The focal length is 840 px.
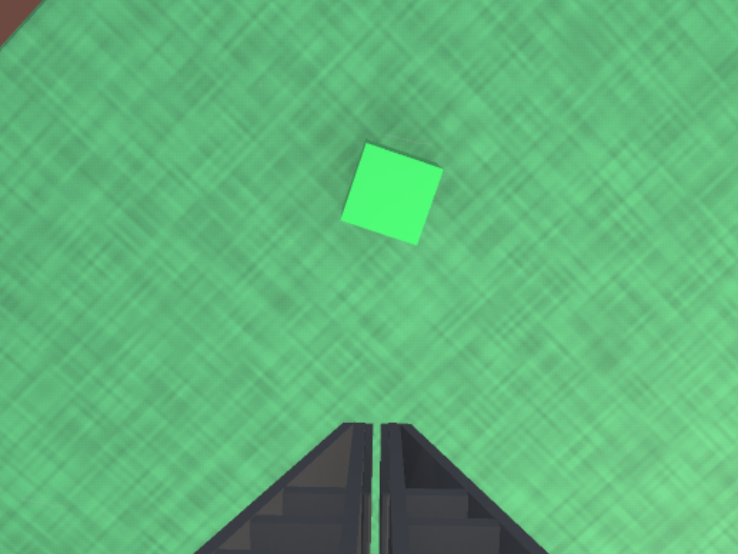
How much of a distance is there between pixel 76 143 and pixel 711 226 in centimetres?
32.5

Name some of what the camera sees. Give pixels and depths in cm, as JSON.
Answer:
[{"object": "block", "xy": [391, 192], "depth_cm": 38.7}]

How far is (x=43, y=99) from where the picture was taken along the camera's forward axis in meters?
0.41

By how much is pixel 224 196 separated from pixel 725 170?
0.838ft

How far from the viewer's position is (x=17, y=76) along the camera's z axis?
411mm

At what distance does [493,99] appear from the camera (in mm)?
416

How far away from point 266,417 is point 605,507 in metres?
0.19

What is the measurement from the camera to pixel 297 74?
41.2 centimetres

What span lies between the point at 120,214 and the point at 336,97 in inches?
4.88

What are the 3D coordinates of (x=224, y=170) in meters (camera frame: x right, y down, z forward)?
(-0.072, -0.053, 0.422)

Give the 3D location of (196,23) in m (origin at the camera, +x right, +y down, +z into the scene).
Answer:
(-0.084, -0.123, 0.406)

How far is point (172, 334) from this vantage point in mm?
439

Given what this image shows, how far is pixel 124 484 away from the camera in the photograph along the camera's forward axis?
457 millimetres

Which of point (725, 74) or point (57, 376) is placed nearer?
point (725, 74)

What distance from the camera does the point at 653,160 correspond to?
42.3cm

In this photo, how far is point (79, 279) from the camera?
1.419ft
